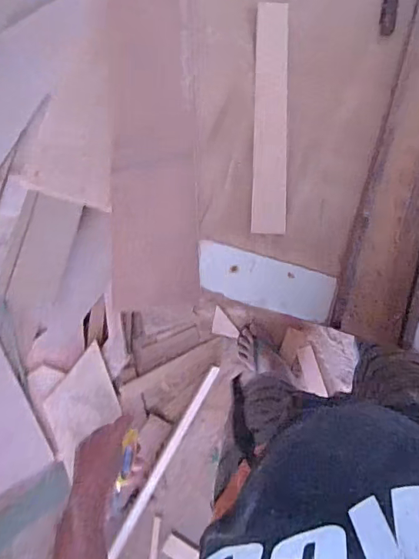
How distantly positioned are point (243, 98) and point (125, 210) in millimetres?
251

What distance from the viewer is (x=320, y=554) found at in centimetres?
28.0

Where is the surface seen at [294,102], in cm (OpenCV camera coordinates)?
(13.3, -28.1, 64.5)

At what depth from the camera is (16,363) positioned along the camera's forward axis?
144.9 centimetres

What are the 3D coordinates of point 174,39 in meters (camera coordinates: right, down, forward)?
(-0.059, -0.392, 0.674)

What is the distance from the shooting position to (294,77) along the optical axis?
2.104 feet

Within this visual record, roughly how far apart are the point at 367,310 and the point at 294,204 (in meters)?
0.188

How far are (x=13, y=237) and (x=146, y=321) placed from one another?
45.2 cm

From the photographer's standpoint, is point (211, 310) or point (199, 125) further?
point (211, 310)

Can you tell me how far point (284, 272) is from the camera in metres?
0.657

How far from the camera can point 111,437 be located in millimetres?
673

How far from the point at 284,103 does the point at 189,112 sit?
15.1 cm

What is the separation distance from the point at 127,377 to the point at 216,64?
1040 mm

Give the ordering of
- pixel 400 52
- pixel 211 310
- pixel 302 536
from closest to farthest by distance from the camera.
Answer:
pixel 302 536 < pixel 400 52 < pixel 211 310

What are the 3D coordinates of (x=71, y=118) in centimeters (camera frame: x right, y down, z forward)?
(-21.4, -25.8, 70.3)

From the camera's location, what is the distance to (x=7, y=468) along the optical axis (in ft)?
4.851

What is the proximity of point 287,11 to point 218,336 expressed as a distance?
99.7cm

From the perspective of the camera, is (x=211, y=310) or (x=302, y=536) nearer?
(x=302, y=536)

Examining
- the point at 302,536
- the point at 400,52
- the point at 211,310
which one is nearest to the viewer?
the point at 302,536

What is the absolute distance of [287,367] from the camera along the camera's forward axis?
4.641ft

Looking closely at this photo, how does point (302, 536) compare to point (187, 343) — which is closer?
point (302, 536)

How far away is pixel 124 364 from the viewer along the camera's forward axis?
4.808 ft

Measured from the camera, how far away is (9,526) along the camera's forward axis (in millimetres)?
1500
